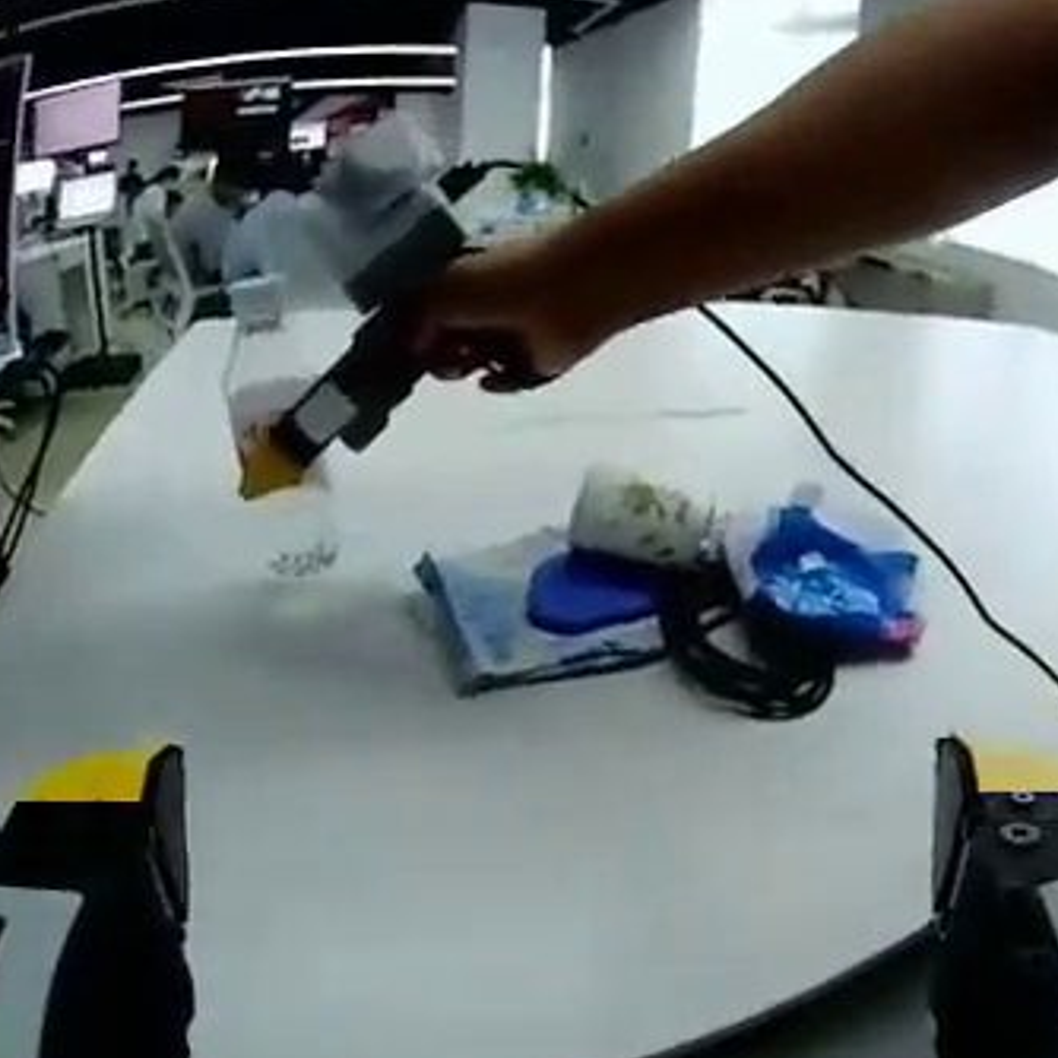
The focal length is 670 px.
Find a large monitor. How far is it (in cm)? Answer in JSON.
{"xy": [74, 121], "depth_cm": 241.8}
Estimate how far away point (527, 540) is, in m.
0.464
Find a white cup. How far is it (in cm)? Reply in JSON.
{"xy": [631, 517], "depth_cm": 40.9}
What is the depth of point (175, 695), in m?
0.319
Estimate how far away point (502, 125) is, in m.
5.491
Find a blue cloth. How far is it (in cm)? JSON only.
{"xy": [476, 590], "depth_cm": 40.8}
